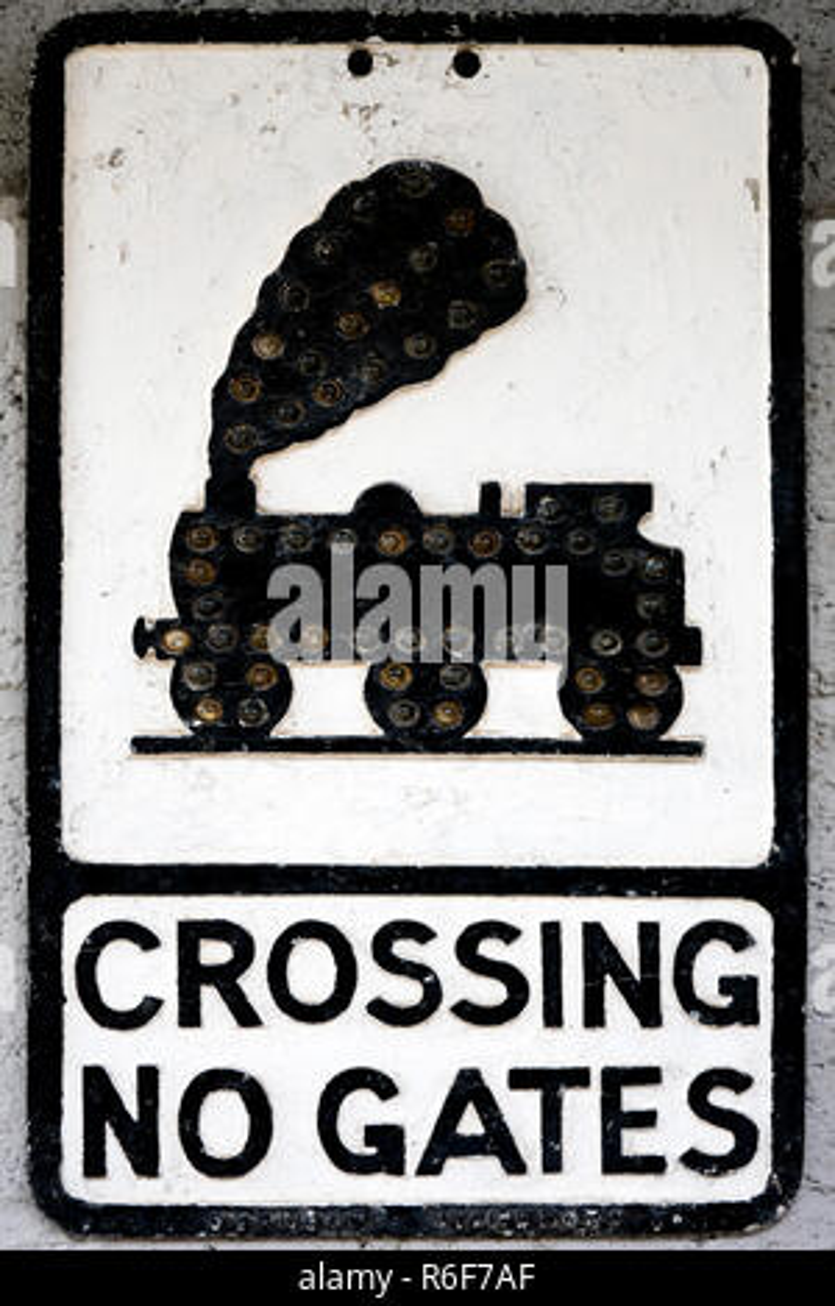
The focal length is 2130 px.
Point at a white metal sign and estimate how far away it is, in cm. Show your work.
Position in the image: (407, 795)
Endpoints: (416, 26), (416, 1229)
Size in the image = 1229 − 26 = 1203 px
Physical size ≈ 53.3 cm
Distance from the camera = focal length × physical size / size in the image = 2130 × 53.3 / 1203 = 94.4 cm
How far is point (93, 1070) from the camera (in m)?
0.937
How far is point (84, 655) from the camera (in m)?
0.944
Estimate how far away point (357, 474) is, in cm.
94.6
